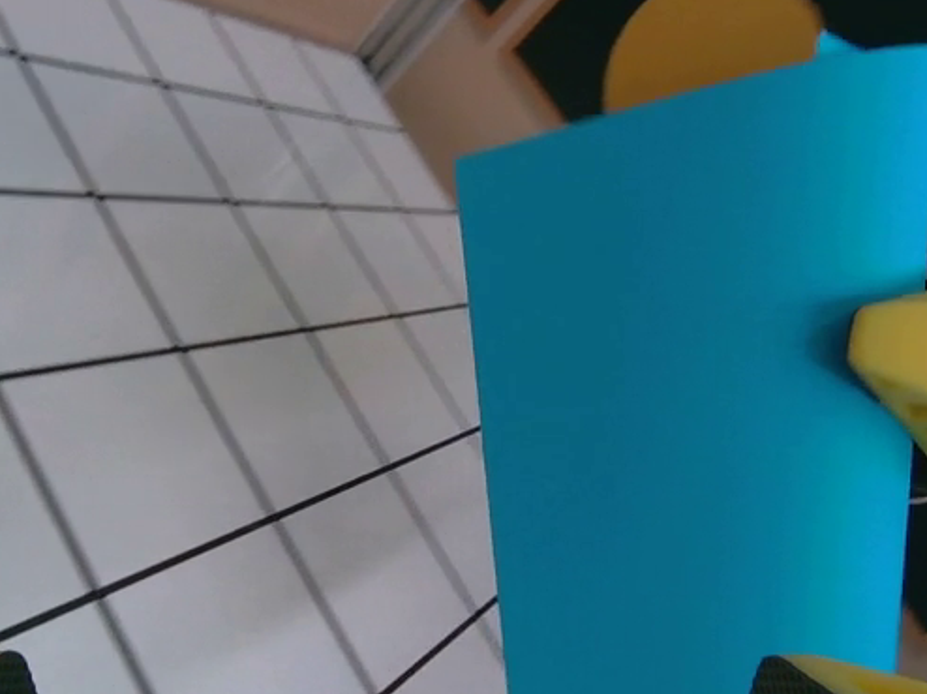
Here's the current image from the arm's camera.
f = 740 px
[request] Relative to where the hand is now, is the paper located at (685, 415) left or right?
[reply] Right
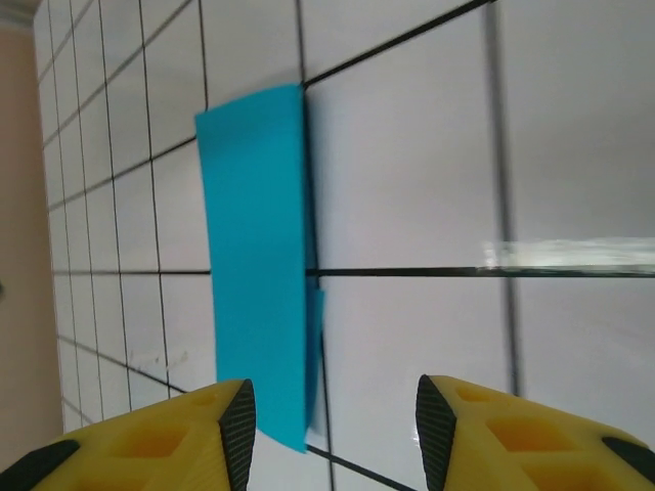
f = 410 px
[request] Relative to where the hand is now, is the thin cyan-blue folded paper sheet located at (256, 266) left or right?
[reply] Left
